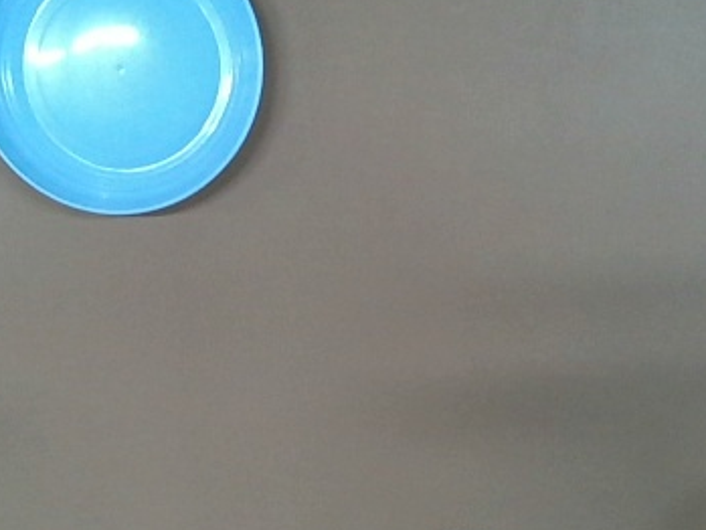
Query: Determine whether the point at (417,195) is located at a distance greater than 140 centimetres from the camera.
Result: No.
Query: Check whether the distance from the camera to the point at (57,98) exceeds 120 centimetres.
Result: No.
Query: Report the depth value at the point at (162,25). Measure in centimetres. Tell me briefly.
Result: Depth: 52.5 centimetres.
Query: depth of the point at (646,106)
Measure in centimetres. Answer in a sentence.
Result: It's 56.9 centimetres away.
